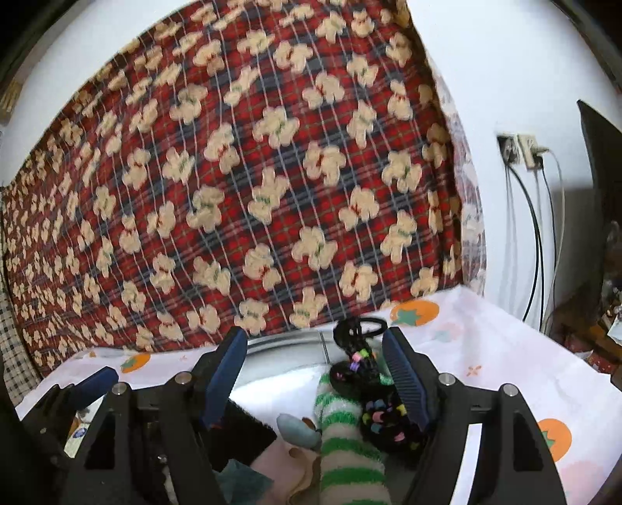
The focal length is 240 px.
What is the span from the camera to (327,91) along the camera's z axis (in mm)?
315

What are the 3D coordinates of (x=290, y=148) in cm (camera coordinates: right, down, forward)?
(-3.5, -18.7, 33.9)

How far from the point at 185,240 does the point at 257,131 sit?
8.47 inches

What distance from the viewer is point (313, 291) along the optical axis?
1.370ft

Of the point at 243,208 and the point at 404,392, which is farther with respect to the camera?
the point at 243,208

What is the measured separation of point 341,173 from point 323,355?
27.7 centimetres

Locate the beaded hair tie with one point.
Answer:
(383, 415)

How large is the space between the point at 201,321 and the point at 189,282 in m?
0.085

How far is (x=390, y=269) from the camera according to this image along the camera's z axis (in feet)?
1.358

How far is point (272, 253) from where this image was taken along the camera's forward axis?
1.278 feet

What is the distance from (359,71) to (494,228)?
0.420 meters

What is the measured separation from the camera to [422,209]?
38.0 cm

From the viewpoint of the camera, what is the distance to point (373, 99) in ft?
1.107

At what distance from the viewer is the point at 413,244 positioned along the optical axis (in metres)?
0.399

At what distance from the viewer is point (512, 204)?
388mm

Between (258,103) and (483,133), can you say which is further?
(483,133)

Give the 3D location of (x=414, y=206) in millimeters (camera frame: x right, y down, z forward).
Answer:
(176, -107, 381)

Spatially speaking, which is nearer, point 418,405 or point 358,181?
point 418,405
